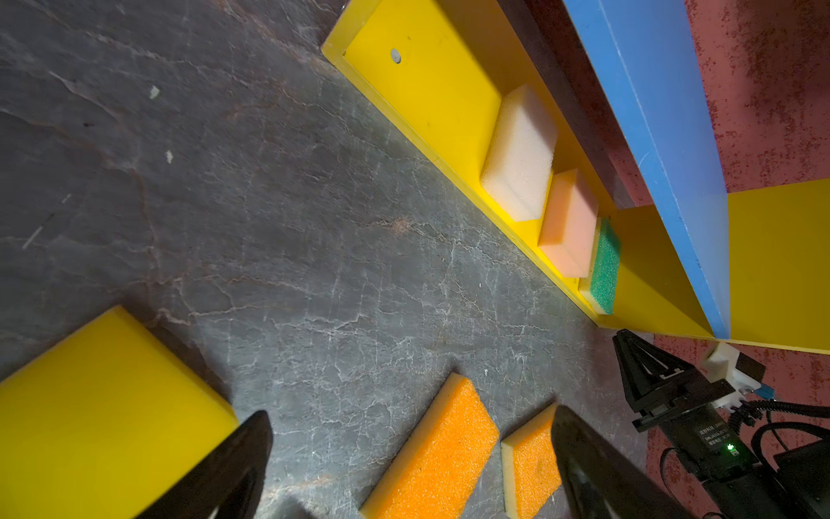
From the jaws, the orange sponge seen at (425, 487) is off to the right as seen in the photo.
toward the orange sponge seen at (425, 487), the camera-relative depth direction for the green-topped rectangular foam sponge seen at (598, 287): closer
If the robot picked up the orange sponge seen at (425, 487), it would carry it to the green-topped rectangular foam sponge seen at (598, 287) by moving it to the right in the frame.
Gripper direction (vertical, image) to get away from the orange sponge seen at (425, 487): up.
Toward the orange sponge seen at (425, 487), the green-topped rectangular foam sponge seen at (598, 287) must move in the image in this vertical direction: down.
